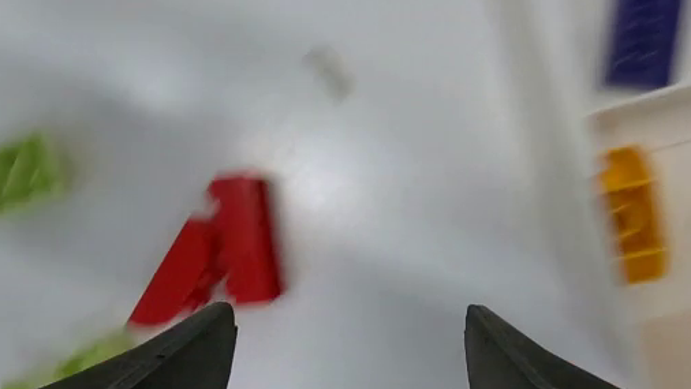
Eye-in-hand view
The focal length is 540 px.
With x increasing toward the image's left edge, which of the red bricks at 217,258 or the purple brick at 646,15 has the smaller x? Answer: The purple brick.
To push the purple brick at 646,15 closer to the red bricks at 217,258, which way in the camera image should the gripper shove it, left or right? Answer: Left.
